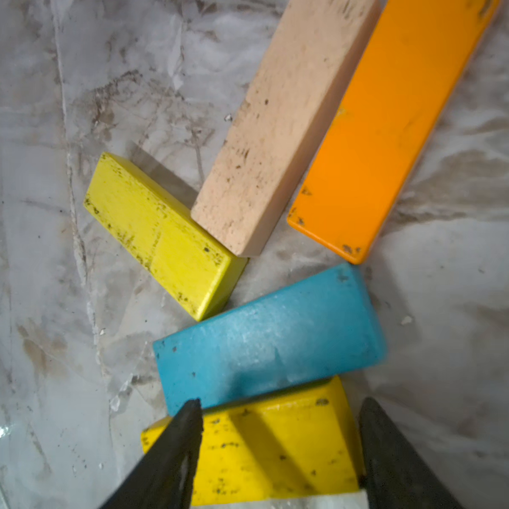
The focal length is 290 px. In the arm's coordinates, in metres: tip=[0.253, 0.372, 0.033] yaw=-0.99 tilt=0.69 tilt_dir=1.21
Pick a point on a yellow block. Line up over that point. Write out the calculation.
Yellow block: at (275, 449)
Going straight down, the gripper lands at: (282, 415)
Error right in the picture ≈ -0.001 m
Error up in the picture ≈ -0.009 m
Picture right, in the arm's axes = (cos(yaw), sin(yaw)) = (cos(-0.99), sin(-0.99)) = (0.549, -0.836)
Picture up, in the arm's axes = (-sin(yaw), cos(yaw)) = (0.836, 0.549)
Move = error right · picture right + error up · picture up = -0.001 · (0.549, -0.836) + (-0.009) · (0.836, 0.549) = (-0.008, -0.004) m
Target = tip + move = (0.253, 0.372) + (-0.008, -0.004) = (0.245, 0.368) m
Length of the move = √((-0.008)² + (-0.004)²) = 0.009 m
Lined up before the move (within 0.02 m)? 0.009 < 0.02, so yes
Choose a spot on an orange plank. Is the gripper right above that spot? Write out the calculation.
Orange plank: at (386, 124)
Going straight down, the gripper lands at: (282, 415)
Error right in the picture ≈ 0.034 m
Error up in the picture ≈ 0.085 m
Picture right, in the arm's axes = (cos(yaw), sin(yaw)) = (cos(-0.99), sin(-0.99)) = (0.549, -0.836)
Picture up, in the arm's axes = (-sin(yaw), cos(yaw)) = (0.836, 0.549)
Move = error right · picture right + error up · picture up = 0.034 · (0.549, -0.836) + 0.085 · (0.836, 0.549) = (0.090, 0.018) m
Target = tip + move = (0.253, 0.372) + (0.090, 0.018) = (0.343, 0.390) m
Length of the move = √(0.090² + 0.018²) = 0.092 m
Lined up (within 0.02 m)? 0.092 ≥ 0.02, so no
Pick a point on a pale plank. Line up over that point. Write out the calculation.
Pale plank: at (275, 124)
Going straight down, the gripper lands at: (282, 415)
Error right in the picture ≈ -0.002 m
Error up in the picture ≈ 0.092 m
Picture right, in the arm's axes = (cos(yaw), sin(yaw)) = (cos(-0.99), sin(-0.99)) = (0.549, -0.836)
Picture up, in the arm's axes = (-sin(yaw), cos(yaw)) = (0.836, 0.549)
Move = error right · picture right + error up · picture up = -0.002 · (0.549, -0.836) + 0.092 · (0.836, 0.549) = (0.076, 0.052) m
Target = tip + move = (0.253, 0.372) + (0.076, 0.052) = (0.329, 0.424) m
Length of the move = √(0.076² + 0.052²) = 0.092 m
Lined up before the move (within 0.02 m)? 0.092 ≥ 0.02, so no
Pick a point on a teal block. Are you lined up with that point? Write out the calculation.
Teal block: at (268, 339)
Going straight down, the gripper lands at: (282, 415)
Error right in the picture ≈ -0.005 m
Error up in the picture ≈ 0.024 m
Picture right, in the arm's axes = (cos(yaw), sin(yaw)) = (cos(-0.99), sin(-0.99)) = (0.549, -0.836)
Picture up, in the arm's axes = (-sin(yaw), cos(yaw)) = (0.836, 0.549)
Move = error right · picture right + error up · picture up = -0.005 · (0.549, -0.836) + 0.024 · (0.836, 0.549) = (0.017, 0.017) m
Target = tip + move = (0.253, 0.372) + (0.017, 0.017) = (0.270, 0.389) m
Length of the move = √(0.017² + 0.017²) = 0.024 m
Lined up (within 0.02 m)? 0.024 ≥ 0.02, so no
